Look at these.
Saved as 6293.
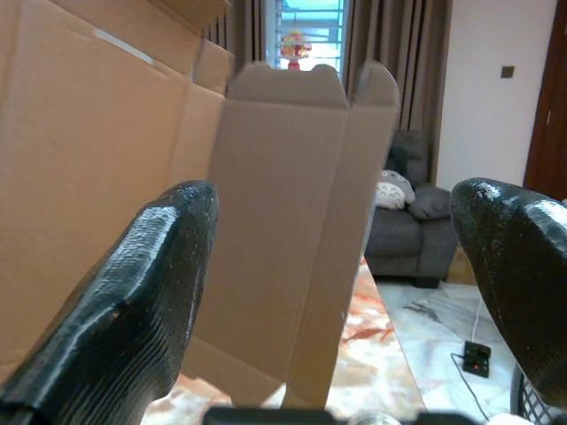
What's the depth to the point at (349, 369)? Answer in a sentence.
The distance from the camera to the point at (349, 369) is 13.5 inches.
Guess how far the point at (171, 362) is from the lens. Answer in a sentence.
The scene depth at the point at (171, 362) is 2.7 inches.
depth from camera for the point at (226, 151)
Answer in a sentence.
Measured from the camera, the point at (226, 151) is 12.0 inches away.
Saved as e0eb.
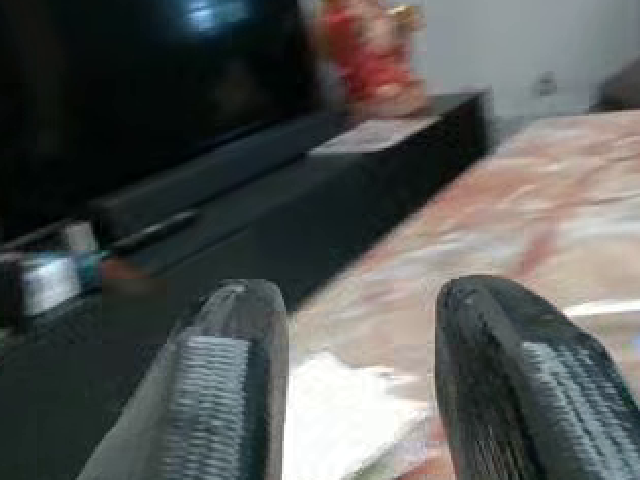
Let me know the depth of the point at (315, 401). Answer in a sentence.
The camera sees the point at (315, 401) at a depth of 17.2 inches.
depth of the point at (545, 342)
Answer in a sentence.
From the viewpoint of this photo, the point at (545, 342) is 3.0 inches away.
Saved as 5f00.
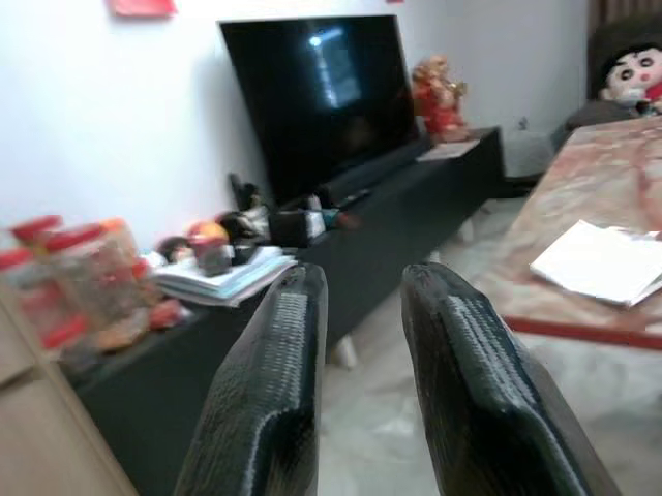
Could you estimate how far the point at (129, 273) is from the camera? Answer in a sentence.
The depth of the point at (129, 273) is 36.9 inches.
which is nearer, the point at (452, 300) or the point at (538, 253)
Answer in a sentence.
Between the point at (452, 300) and the point at (538, 253), the one closer to the camera is the point at (452, 300).
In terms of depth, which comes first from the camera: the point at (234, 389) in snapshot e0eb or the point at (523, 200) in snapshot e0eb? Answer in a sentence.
Of the point at (234, 389) in snapshot e0eb and the point at (523, 200) in snapshot e0eb, nearest the camera position is the point at (234, 389) in snapshot e0eb.
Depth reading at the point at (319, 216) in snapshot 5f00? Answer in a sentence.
From where the picture was taken, the point at (319, 216) in snapshot 5f00 is about 48.7 inches away.
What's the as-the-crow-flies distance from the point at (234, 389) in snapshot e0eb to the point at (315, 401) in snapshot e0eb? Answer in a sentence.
The actual distance between the point at (234, 389) in snapshot e0eb and the point at (315, 401) in snapshot e0eb is close to 14.8 inches.
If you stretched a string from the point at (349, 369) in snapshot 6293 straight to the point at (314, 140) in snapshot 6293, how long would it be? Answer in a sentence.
Between the point at (349, 369) in snapshot 6293 and the point at (314, 140) in snapshot 6293, the distance is 8.7 inches.
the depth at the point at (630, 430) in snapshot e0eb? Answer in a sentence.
The range from the camera to the point at (630, 430) in snapshot e0eb is 2.6 inches.
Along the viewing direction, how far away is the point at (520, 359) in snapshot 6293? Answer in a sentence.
The point at (520, 359) in snapshot 6293 appears at a camera distance of 2.8 inches.
